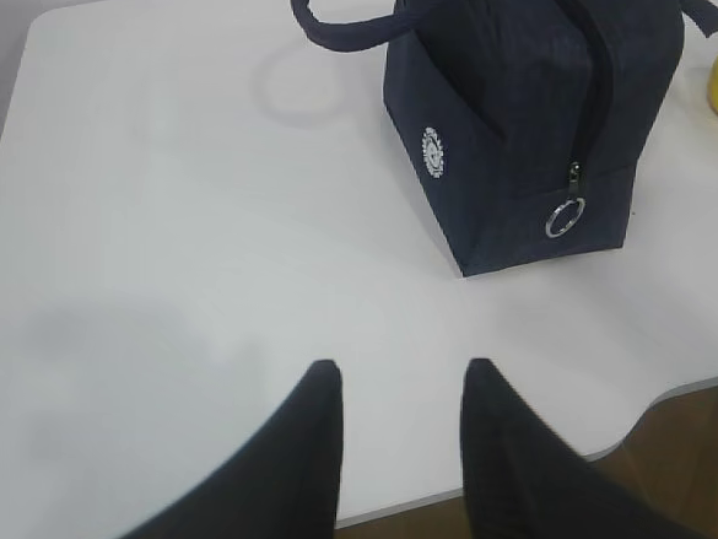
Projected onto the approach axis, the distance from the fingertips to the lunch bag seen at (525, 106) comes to 214 millimetres.
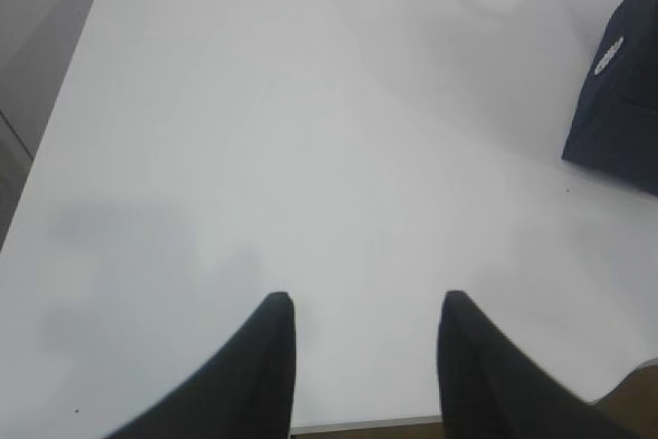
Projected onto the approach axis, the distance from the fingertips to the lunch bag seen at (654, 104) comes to 273 millimetres.
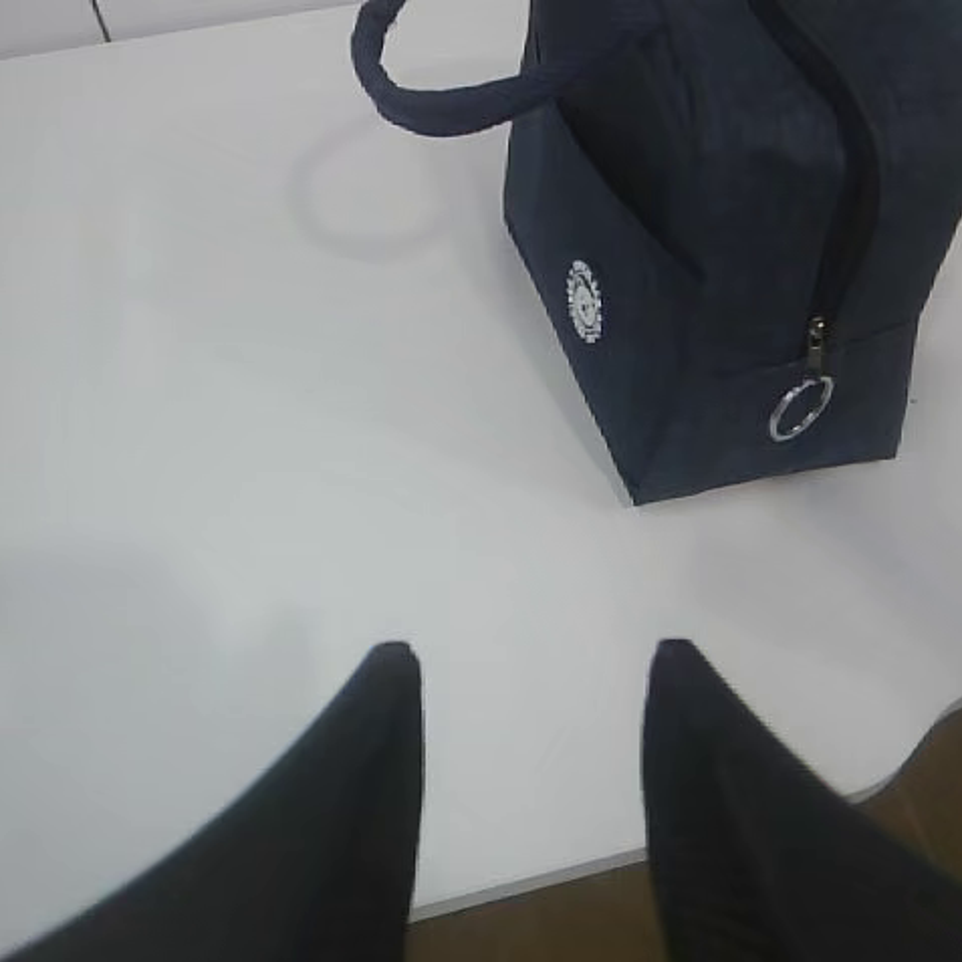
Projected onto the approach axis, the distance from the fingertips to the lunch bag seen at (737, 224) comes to 214 millimetres.
